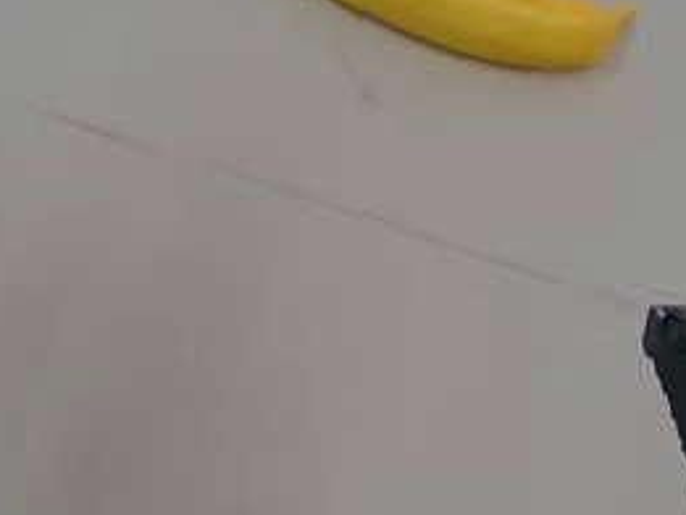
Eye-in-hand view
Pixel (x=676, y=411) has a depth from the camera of 106 mm.
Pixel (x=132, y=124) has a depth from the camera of 380 mm.
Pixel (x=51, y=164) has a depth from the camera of 353 mm.
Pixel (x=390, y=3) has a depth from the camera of 463 mm.
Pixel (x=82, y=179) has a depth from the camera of 352 mm.
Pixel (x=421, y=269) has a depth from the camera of 363 mm.
